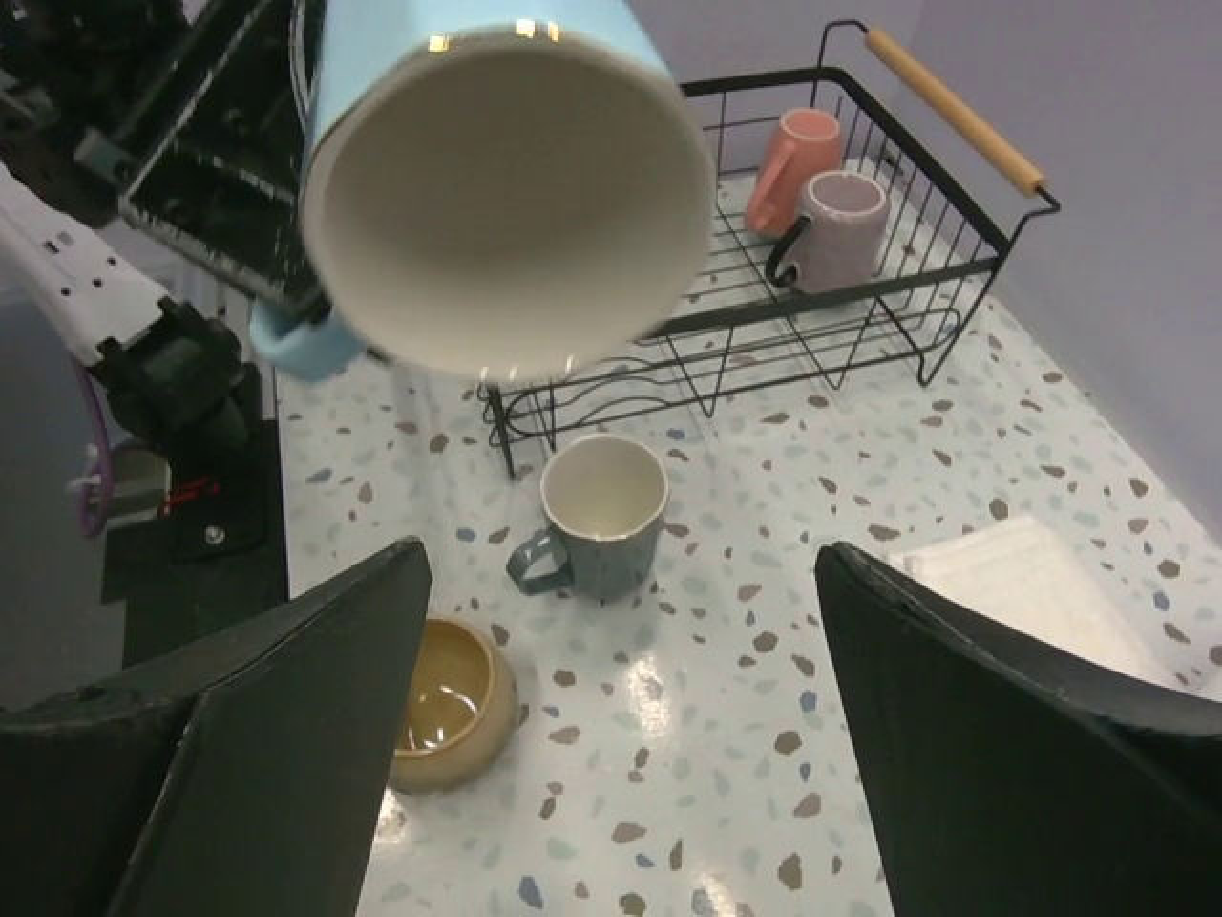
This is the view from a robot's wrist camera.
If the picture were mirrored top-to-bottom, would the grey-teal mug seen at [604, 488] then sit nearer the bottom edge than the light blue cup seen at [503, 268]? no
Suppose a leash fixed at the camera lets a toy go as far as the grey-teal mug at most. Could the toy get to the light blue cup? yes
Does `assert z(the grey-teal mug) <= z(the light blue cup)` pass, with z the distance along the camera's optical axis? no
